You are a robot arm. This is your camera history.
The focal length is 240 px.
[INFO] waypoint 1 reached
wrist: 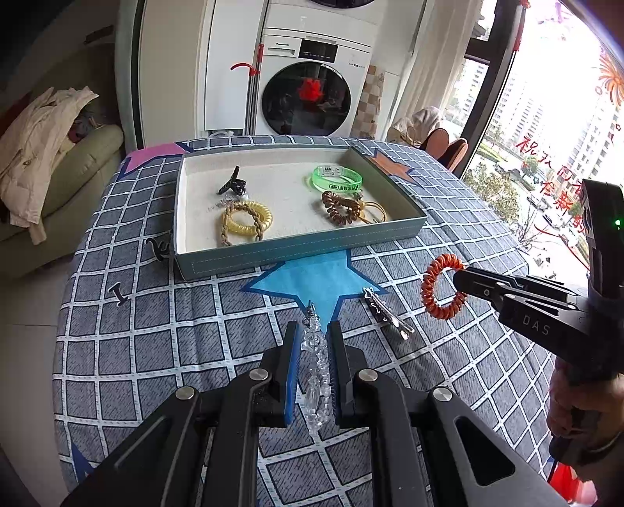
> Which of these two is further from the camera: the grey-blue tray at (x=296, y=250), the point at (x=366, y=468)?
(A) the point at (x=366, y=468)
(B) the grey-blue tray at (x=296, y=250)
B
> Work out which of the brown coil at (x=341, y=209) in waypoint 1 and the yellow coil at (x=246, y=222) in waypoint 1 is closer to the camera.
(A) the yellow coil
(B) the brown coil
A
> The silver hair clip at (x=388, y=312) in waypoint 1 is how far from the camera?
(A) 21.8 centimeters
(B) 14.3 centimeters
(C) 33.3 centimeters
A
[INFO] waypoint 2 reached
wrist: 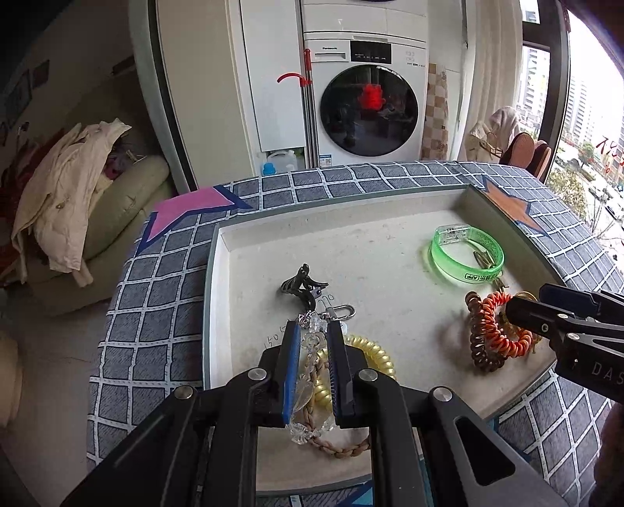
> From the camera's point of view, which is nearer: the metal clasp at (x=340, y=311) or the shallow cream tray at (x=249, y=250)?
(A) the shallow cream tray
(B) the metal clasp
B
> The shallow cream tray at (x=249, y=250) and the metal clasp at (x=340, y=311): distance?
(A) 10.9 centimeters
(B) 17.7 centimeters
A
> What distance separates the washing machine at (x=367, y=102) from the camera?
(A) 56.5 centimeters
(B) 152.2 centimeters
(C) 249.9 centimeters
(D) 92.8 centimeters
D
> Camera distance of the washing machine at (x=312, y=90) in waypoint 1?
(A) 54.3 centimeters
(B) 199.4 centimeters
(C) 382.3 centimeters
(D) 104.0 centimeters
D
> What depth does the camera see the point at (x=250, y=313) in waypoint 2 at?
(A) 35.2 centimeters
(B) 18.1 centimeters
B
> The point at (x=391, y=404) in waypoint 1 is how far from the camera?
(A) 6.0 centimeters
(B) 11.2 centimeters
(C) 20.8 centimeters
A
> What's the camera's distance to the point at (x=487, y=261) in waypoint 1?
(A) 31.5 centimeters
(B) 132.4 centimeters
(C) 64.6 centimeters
A
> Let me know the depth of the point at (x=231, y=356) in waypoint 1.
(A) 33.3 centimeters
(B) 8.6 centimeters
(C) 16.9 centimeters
C
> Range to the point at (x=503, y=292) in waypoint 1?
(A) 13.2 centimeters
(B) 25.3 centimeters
A
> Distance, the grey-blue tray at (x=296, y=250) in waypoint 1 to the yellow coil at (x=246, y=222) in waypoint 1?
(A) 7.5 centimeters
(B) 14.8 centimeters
A
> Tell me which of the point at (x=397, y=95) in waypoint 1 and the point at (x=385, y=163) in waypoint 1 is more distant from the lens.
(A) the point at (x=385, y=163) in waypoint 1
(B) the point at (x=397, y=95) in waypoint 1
B
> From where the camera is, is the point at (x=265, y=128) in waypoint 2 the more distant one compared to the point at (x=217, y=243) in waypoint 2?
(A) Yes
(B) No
A
